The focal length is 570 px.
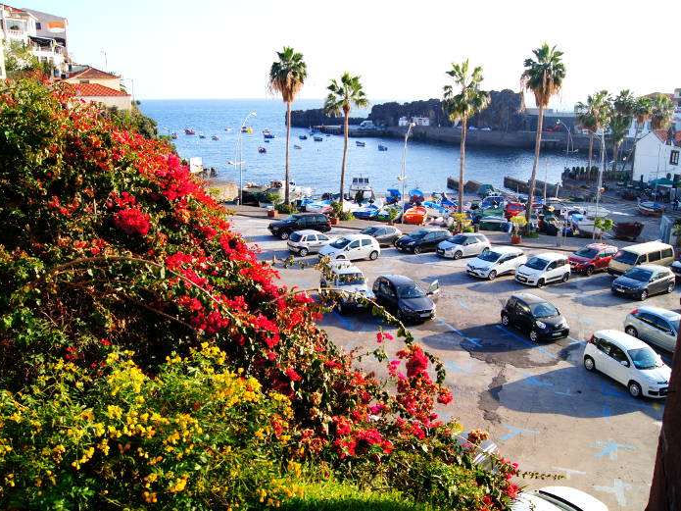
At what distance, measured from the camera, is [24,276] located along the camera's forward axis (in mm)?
7040

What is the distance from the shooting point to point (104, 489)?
5.40m

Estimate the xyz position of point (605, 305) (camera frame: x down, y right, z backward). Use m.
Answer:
(2.24, 11.86, -25.67)

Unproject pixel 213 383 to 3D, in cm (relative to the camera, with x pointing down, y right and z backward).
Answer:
(138, -137, -616)

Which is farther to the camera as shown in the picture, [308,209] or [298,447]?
[308,209]

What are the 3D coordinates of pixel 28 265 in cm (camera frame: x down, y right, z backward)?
(12, -393, -725)

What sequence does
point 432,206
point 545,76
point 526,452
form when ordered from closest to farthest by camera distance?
point 526,452 → point 545,76 → point 432,206

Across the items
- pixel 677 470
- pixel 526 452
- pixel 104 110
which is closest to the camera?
pixel 677 470

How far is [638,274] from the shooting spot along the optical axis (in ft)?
88.8

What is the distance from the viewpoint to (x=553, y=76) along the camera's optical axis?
4540cm

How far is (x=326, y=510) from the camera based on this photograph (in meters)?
6.19

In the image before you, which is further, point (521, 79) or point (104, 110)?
point (521, 79)

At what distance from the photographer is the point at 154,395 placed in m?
5.88

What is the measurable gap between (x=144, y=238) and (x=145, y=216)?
14.0 inches

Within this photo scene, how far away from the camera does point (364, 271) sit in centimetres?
2901

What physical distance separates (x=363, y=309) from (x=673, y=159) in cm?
6649

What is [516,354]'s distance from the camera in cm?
2016

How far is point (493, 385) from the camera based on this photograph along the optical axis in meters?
17.7

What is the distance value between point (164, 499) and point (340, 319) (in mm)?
17166

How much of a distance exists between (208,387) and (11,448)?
72.1 inches

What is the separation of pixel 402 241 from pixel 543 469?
20.5m

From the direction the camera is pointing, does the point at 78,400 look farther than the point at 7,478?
Yes

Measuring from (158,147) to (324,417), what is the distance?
584 centimetres
